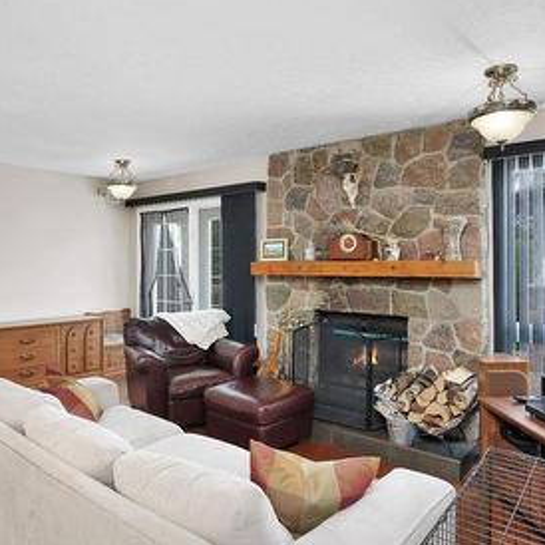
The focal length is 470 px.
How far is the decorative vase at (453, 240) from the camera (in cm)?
339.1
